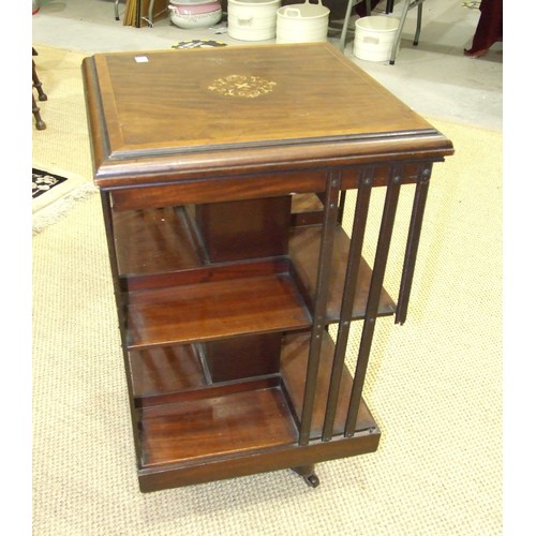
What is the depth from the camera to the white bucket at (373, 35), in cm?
355.5
